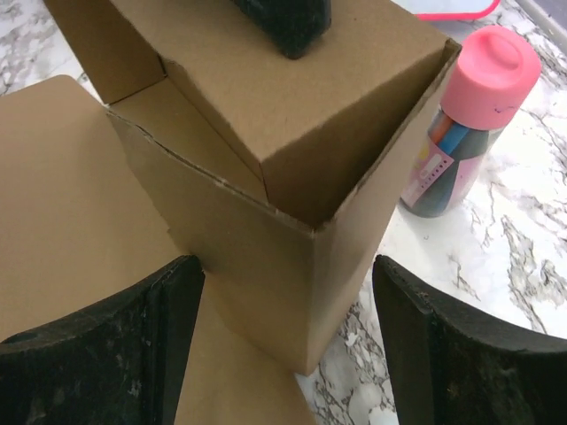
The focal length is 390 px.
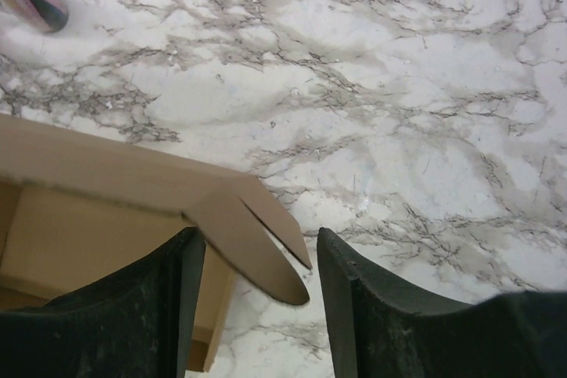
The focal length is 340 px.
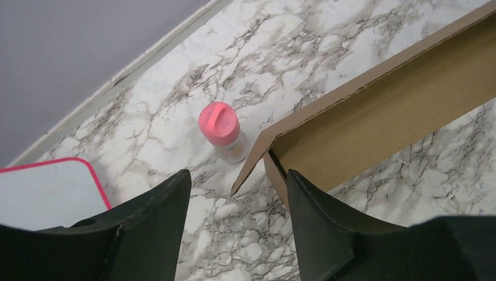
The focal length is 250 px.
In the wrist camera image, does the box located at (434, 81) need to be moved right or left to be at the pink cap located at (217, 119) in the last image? Left.
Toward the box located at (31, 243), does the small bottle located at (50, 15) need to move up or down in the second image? Down.
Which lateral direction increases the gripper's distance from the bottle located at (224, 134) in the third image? Right.
